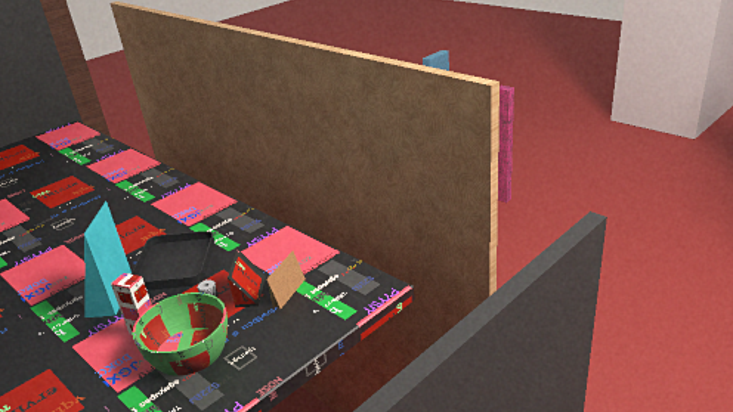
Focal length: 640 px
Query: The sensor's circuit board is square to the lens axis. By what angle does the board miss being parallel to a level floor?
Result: 60°
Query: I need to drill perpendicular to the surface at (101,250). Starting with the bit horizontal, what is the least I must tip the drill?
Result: 0°
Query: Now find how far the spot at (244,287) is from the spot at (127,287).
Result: 167 millimetres
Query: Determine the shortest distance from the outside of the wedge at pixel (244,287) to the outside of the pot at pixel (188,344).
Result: 41 millimetres
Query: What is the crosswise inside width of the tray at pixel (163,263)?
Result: 113 millimetres
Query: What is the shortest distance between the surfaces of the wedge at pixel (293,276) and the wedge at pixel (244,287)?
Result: 24 millimetres
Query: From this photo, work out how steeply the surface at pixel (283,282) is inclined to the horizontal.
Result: 76°
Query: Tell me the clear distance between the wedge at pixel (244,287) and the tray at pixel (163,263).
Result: 67 millimetres
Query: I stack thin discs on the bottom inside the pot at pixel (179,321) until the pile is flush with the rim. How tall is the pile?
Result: 52 millimetres
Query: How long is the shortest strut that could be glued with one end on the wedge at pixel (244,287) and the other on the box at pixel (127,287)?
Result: 113 millimetres
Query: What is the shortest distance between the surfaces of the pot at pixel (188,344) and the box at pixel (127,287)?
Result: 15 millimetres
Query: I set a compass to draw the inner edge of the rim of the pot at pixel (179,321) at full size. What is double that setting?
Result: 119 millimetres
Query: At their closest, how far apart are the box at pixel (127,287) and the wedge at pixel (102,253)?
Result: 52 millimetres
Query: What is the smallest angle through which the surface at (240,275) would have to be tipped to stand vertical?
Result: 32°
